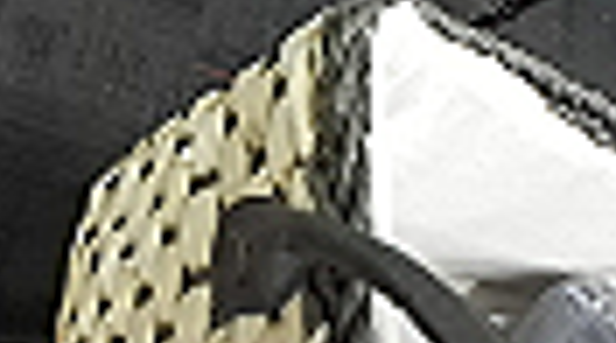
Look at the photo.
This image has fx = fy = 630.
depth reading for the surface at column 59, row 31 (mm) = 855
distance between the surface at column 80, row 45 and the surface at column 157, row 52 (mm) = 103
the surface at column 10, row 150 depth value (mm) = 793
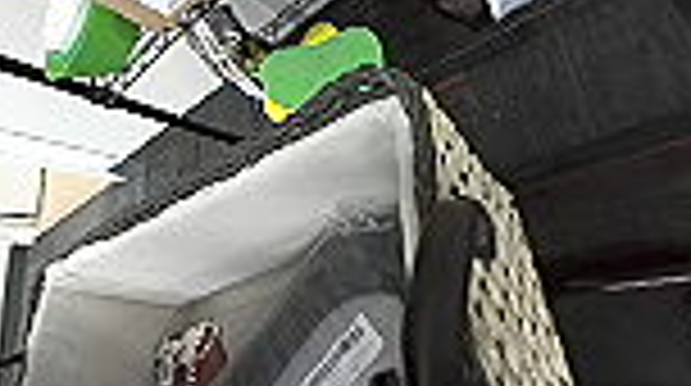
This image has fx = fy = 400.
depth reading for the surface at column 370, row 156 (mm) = 234
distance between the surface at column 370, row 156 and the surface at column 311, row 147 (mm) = 36
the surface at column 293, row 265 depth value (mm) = 355
